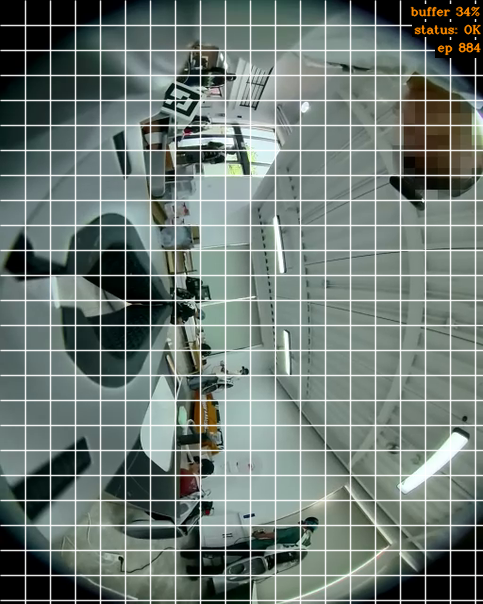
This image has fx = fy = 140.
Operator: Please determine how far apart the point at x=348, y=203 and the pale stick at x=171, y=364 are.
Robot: about 2.54 m
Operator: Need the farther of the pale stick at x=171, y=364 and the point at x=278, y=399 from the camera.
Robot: the point at x=278, y=399
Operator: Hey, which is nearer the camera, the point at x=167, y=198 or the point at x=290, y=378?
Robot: the point at x=167, y=198
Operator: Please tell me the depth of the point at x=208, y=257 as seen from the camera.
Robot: about 4.35 m
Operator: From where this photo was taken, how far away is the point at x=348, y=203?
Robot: about 1.34 m
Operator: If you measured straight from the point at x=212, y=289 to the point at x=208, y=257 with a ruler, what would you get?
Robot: about 1.04 m
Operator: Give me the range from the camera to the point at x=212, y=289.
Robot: about 4.53 m
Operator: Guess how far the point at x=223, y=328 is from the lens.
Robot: about 4.76 m
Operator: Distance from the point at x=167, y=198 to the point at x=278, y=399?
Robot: about 6.41 m
